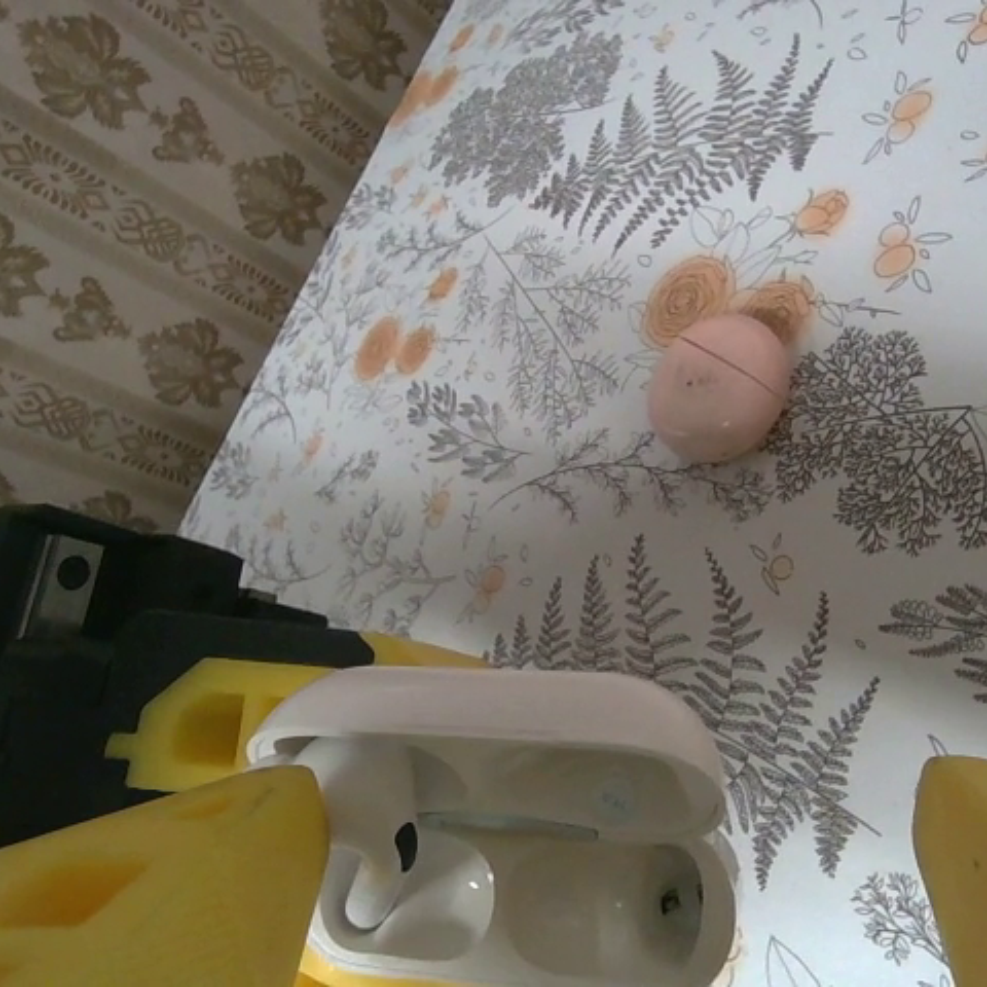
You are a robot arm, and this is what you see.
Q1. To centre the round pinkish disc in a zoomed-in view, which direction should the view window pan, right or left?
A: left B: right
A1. B

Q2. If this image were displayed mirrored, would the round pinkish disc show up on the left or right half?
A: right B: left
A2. B

